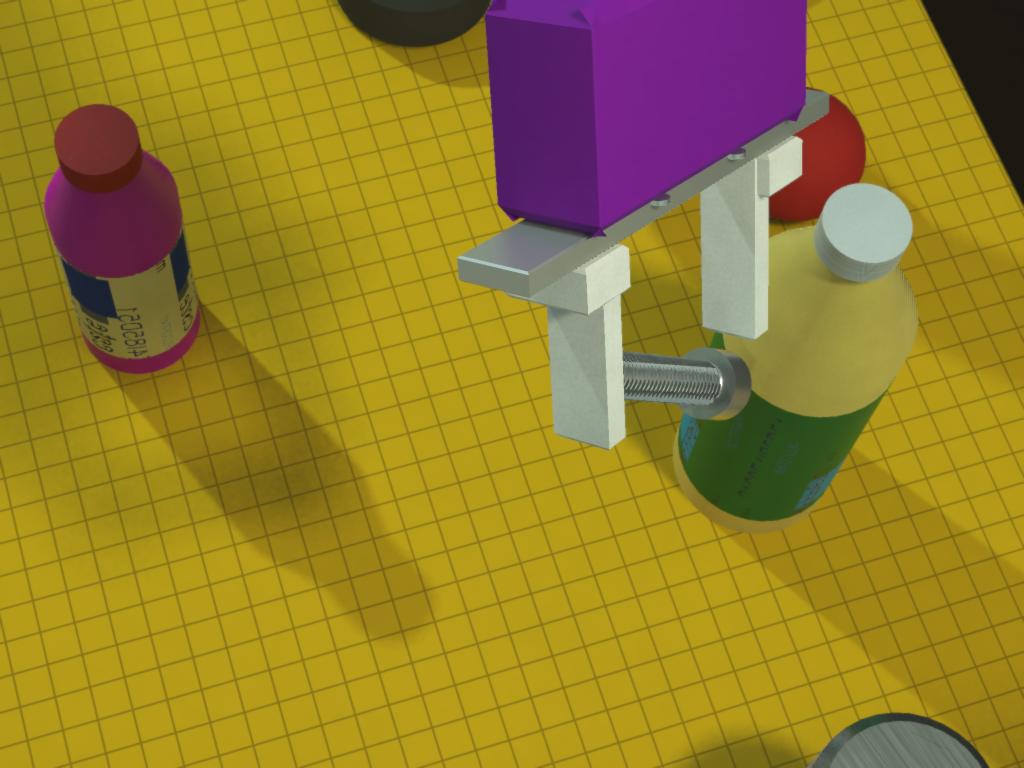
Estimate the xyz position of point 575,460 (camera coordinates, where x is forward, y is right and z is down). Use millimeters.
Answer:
(783, 27, 32)

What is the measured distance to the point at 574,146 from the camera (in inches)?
15.38

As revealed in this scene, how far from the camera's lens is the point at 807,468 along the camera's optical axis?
71.1cm

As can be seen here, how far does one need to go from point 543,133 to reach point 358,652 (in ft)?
1.273

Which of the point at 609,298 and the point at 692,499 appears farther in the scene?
the point at 692,499

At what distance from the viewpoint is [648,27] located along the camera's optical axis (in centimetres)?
39.3

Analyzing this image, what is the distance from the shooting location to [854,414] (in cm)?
67.0

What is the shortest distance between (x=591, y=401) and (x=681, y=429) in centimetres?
34.1

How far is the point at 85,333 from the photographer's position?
30.31 inches

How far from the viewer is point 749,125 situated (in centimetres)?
43.8

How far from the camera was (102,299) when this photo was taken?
0.724 metres

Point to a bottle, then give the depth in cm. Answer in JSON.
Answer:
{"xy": [807, 366], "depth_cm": 64.1}

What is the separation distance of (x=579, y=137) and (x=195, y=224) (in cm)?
45.6

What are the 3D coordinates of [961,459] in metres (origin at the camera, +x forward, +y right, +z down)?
(0.796, 0.193, 0.032)

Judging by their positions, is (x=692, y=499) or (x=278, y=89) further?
(x=278, y=89)

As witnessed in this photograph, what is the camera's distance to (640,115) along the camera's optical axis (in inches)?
15.66

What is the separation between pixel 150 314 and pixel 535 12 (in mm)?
389

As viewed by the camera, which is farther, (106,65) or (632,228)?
(106,65)
